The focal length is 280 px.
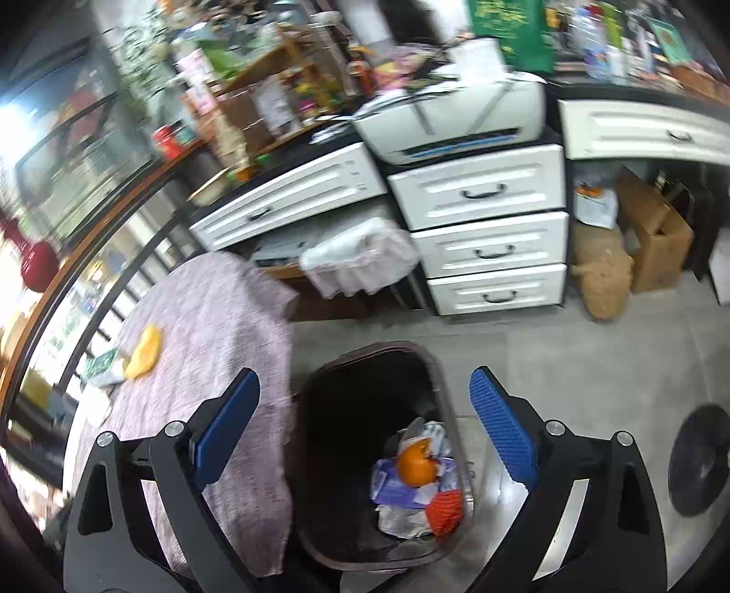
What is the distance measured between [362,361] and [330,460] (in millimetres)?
179

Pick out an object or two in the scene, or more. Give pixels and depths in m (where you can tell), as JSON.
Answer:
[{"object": "red-orange mesh ball", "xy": [445, 507]}, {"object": "dark bin", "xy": [365, 461], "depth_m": 0.489}, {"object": "crumpled wrappers", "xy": [393, 484], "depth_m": 0.427}]

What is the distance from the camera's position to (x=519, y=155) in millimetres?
503

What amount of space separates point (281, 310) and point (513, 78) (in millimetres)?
594

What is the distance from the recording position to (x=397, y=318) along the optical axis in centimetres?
112.4

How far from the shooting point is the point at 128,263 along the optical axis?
113.7cm

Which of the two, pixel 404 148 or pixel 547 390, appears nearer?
pixel 404 148

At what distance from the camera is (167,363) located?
1.002 feet

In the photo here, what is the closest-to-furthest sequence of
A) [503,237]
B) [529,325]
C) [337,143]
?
[337,143] < [503,237] < [529,325]

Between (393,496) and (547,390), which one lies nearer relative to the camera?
(393,496)

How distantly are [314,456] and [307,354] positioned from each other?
84.9 cm

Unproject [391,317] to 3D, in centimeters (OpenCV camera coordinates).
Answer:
(10.5, 8.6, 114.3)

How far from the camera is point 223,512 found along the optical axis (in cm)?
15.7

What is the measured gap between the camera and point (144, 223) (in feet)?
4.07

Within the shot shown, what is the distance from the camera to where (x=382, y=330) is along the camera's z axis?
111.8cm

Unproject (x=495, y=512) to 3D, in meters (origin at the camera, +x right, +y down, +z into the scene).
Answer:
(0.334, 0.559, 0.506)

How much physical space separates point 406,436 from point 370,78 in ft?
3.29

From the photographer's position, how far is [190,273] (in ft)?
1.67
